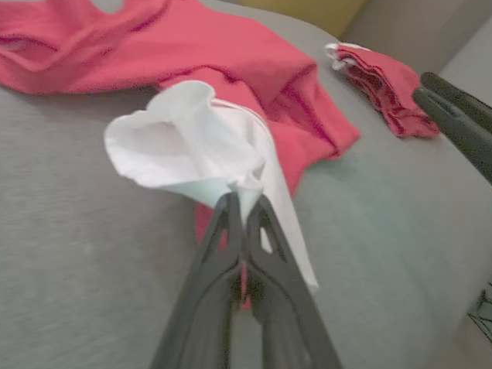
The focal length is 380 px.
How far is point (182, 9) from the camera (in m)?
0.28
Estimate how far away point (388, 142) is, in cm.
46.5
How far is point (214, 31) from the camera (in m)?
0.28
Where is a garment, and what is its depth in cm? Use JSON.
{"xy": [387, 81], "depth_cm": 44.5}
